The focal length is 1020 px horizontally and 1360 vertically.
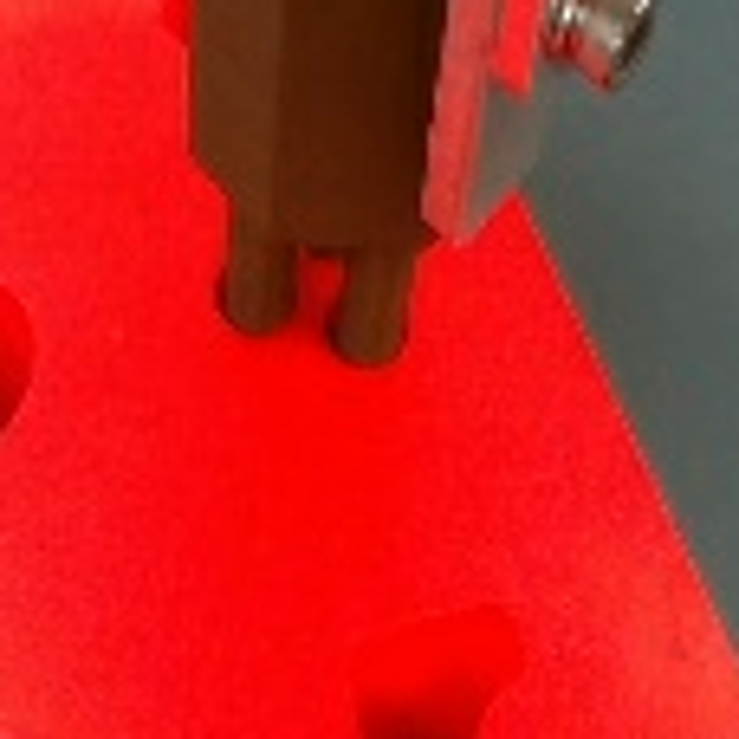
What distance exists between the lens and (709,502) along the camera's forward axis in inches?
9.12

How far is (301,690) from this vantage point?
0.145m

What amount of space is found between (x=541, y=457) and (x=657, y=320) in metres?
0.102

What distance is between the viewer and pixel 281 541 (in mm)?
157

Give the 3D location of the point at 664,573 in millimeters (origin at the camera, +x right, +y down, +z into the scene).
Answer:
(44, 23, 160)

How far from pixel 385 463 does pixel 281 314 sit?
1.07 inches

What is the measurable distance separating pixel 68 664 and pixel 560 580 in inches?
2.87

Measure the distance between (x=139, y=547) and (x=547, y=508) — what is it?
64 mm

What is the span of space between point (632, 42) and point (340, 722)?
7.8 centimetres

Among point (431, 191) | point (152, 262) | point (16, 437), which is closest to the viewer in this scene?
point (431, 191)

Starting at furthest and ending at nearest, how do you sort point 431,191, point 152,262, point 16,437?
point 152,262 > point 16,437 > point 431,191

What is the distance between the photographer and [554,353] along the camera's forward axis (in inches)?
7.09

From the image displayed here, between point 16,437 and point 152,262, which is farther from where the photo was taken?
point 152,262

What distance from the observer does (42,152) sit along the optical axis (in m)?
0.196

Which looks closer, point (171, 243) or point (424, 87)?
point (424, 87)

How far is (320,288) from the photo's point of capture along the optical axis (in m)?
0.183

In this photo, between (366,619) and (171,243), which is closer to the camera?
(366,619)

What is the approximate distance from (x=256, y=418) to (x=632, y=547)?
0.061 m

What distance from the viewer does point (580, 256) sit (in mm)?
268

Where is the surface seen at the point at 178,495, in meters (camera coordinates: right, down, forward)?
(-0.030, 0.015, 0.159)

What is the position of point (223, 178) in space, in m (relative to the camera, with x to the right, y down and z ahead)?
(-0.021, -0.021, 0.147)

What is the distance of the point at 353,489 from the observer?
163 millimetres

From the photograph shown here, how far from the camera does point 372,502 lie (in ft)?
0.531
